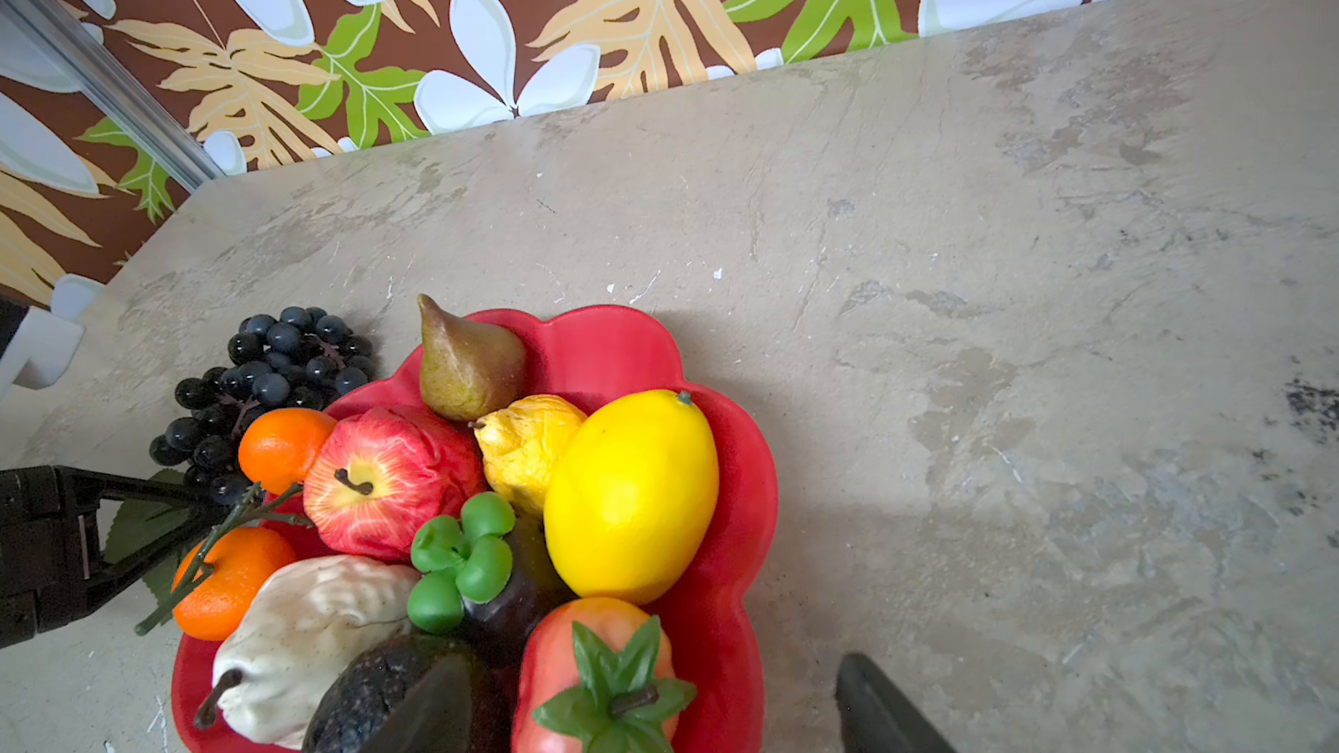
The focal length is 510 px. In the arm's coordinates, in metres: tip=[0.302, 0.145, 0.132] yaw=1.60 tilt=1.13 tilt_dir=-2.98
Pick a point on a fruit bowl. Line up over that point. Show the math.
Fruit bowl: pixel (745, 495)
Spot straight below the gripper: (713, 732)
Error right in the image ≈ 0.019 m
Error up in the image ≈ 0.070 m
Image right, in the arm's axes = (cos(yaw), sin(yaw)) = (cos(1.60), sin(1.60)) = (-0.029, 1.000)
Image up, in the arm's axes = (-sin(yaw), cos(yaw)) = (-1.000, -0.029)
Move = error right × image right + error up × image up = 0.019 × (-0.029, 1.000) + 0.070 × (-1.000, -0.029) = (-0.071, 0.017) m
Goal = tip + move = (0.302, 0.145) + (-0.071, 0.017) = (0.231, 0.162) m
Distance to move = √((-0.071)² + 0.017²) = 0.073 m
Already lined up (within 0.02 m)? 0.073 ≥ 0.02, so no
